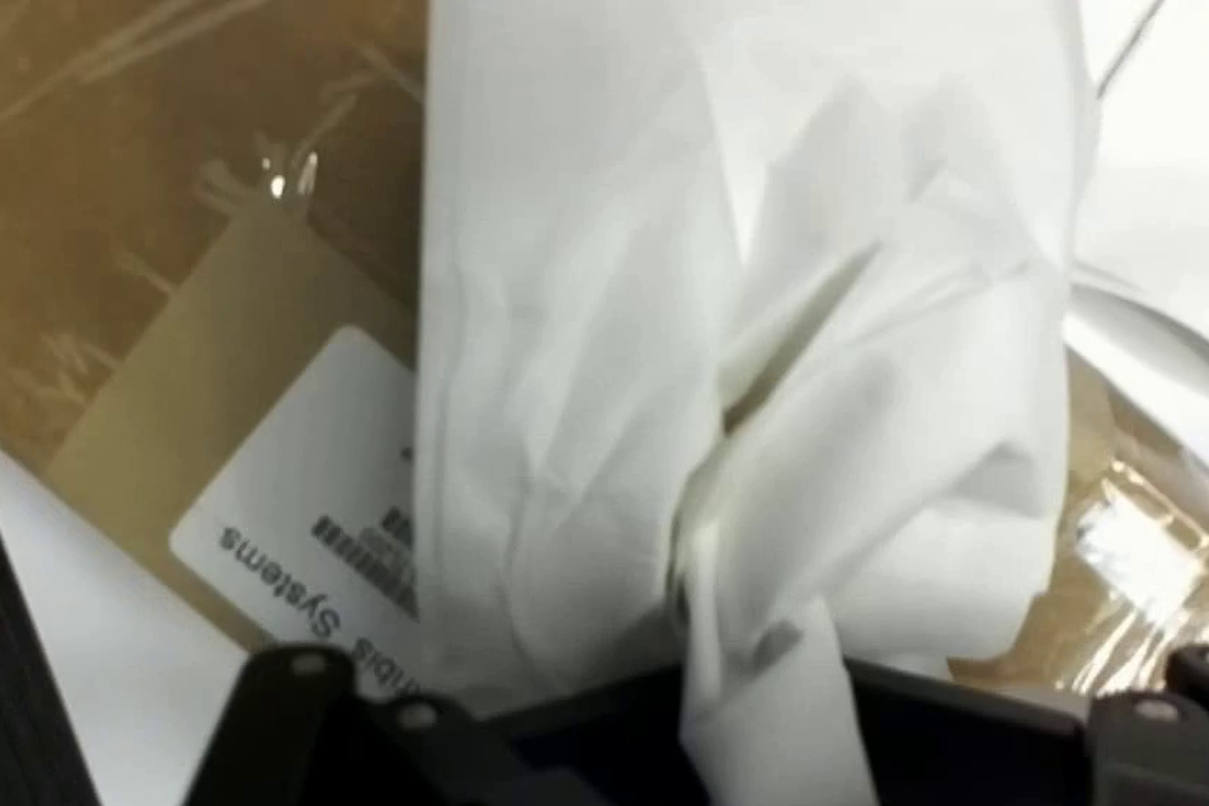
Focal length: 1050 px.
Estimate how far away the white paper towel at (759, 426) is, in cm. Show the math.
Actual size ~ 8.2 cm
Edge pixels: (419, 416), (1064, 435)
Apparent size = sqrt((1064 - 419)**2 + (435 - 416)**2) = 645 px
Depth = focal length * actual size / apparent size = 1050 * 8.2 / 645 = 13.3 cm
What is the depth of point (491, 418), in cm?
12.9
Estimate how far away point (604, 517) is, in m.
0.128
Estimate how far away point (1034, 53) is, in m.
0.133
